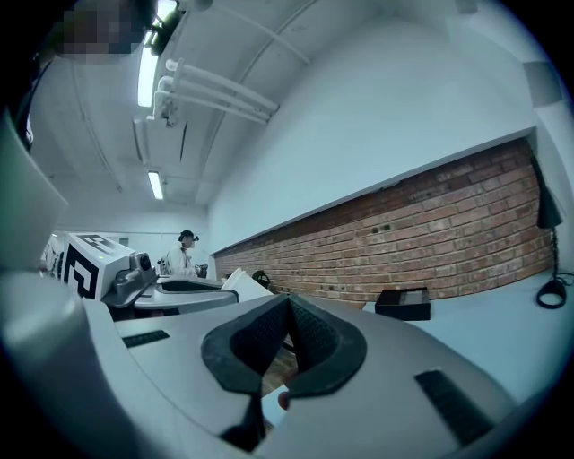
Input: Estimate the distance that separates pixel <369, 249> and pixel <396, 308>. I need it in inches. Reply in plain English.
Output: Approximately 14.8 inches.
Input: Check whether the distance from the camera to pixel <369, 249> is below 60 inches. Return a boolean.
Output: true
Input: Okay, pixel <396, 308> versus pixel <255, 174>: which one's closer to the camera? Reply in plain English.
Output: Pixel <396, 308>, by the look of it.
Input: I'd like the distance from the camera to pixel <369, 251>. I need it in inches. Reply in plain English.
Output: Roughly 29.6 inches.
